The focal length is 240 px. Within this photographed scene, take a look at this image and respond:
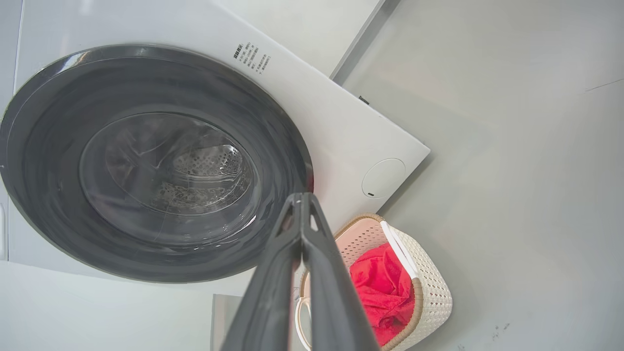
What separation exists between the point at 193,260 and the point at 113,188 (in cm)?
21.8

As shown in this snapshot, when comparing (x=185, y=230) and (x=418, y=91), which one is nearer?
(x=185, y=230)

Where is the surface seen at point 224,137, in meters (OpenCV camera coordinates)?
(-0.159, -0.103, 0.441)

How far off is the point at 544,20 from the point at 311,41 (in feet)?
2.328

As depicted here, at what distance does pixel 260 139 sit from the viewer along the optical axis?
42.4 centimetres

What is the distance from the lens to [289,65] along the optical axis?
1.269 feet

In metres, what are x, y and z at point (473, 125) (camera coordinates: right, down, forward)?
(0.356, -0.150, 0.523)

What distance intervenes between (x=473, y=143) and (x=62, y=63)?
0.703m

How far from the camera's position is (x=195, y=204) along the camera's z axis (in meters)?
0.523

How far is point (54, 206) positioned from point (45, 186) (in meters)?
0.043

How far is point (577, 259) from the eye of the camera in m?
0.318

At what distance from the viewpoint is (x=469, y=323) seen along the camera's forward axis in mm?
403

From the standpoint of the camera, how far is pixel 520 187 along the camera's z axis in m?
0.408

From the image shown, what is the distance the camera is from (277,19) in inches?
34.04

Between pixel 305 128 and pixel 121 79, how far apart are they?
282mm

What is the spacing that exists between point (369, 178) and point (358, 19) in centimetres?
73.6

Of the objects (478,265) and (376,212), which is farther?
(376,212)

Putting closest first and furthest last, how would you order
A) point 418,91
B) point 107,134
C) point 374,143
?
point 107,134, point 374,143, point 418,91

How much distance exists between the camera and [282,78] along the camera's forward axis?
39.4 centimetres

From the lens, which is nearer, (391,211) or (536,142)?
(536,142)

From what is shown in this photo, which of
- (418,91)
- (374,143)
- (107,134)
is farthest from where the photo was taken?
(418,91)

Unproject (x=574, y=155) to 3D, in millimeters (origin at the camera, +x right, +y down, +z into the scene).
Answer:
(412, -60, 359)

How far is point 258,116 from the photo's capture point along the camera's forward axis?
394 millimetres
